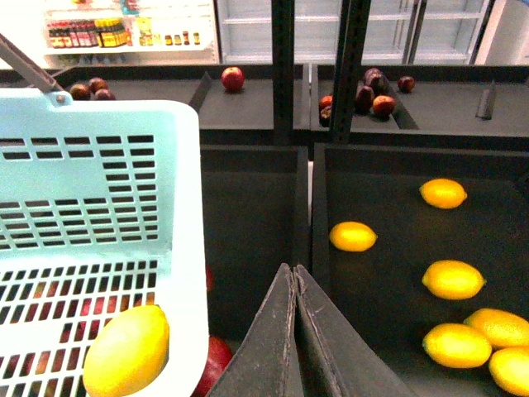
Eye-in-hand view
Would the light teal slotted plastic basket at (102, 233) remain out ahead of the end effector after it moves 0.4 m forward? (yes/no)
No.
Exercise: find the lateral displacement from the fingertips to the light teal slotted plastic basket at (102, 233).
20.7 cm left.
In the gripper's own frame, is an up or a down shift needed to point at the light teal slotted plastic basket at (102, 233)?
Down.
